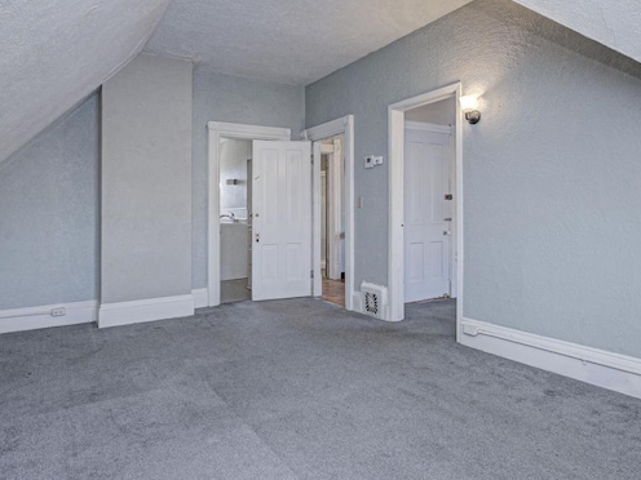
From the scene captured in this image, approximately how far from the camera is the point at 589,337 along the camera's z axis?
2.77 metres

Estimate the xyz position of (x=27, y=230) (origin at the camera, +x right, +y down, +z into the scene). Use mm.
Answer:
(-2830, -95, 4020)

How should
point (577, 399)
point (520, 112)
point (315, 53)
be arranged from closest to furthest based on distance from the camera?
point (577, 399) → point (520, 112) → point (315, 53)

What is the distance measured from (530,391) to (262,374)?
5.44ft

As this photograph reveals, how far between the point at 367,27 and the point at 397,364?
2.86 m

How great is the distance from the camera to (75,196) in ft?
13.9

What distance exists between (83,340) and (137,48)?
104 inches

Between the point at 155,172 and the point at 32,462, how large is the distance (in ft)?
9.93

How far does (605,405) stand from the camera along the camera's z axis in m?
2.44

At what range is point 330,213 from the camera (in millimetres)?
7323

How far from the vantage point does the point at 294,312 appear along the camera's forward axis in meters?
4.66

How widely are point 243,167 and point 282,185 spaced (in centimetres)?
264

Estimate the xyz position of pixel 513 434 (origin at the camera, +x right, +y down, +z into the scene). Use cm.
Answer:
(93, 93, 212)

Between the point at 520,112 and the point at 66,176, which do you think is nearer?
the point at 520,112

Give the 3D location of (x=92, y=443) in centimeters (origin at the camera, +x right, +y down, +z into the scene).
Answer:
(-107, 95, 199)

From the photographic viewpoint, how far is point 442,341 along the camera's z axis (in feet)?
11.9

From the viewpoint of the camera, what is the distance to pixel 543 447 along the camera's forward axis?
201 cm

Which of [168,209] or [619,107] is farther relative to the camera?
[168,209]

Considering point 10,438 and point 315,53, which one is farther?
point 315,53

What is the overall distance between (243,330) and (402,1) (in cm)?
309

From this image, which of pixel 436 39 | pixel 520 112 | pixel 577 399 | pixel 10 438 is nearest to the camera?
pixel 10 438

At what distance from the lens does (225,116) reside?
501cm

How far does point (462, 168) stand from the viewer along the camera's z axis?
3.53 m
